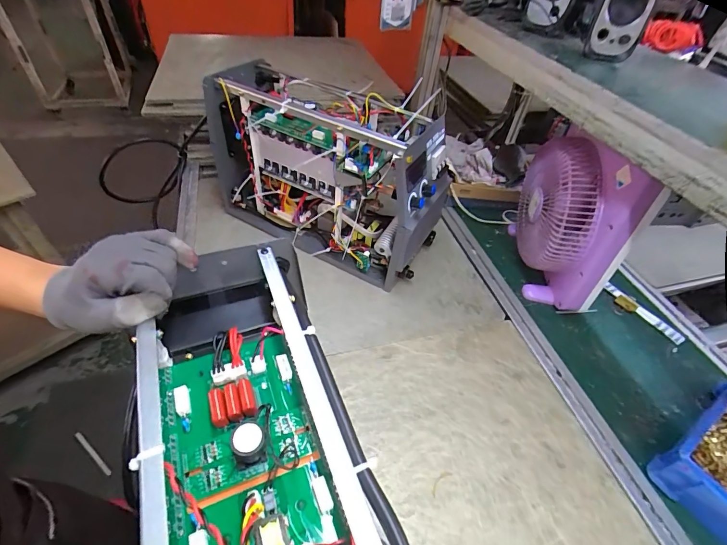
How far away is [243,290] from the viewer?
1.298 feet

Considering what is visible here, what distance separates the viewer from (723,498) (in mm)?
472

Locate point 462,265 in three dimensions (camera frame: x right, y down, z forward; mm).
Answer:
(228, -16, 825)

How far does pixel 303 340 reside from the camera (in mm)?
308

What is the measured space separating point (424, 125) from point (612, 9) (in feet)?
1.16

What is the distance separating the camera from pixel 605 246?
61.8 cm

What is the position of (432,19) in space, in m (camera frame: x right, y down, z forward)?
(0.172, -0.632, 0.893)

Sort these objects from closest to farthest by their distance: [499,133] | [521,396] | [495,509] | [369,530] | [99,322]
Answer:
[369,530] → [99,322] → [495,509] → [521,396] → [499,133]

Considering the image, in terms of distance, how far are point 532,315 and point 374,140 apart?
1.568 feet

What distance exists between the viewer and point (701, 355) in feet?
2.32

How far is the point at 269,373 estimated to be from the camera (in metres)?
0.33

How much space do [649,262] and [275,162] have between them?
36.11 inches

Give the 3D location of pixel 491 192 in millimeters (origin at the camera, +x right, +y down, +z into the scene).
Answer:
(343, -214, 958)

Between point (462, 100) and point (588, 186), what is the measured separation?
838 mm

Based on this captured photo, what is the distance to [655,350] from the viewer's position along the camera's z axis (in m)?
0.70

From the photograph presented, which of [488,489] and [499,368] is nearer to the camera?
[488,489]

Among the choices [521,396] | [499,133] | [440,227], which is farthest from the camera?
[499,133]

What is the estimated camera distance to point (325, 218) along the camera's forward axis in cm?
78.2

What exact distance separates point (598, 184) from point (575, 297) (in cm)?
22.3

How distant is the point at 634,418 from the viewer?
602 millimetres

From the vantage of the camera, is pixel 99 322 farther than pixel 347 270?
No

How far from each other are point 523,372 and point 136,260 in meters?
0.62

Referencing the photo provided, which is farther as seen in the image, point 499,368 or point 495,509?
point 499,368
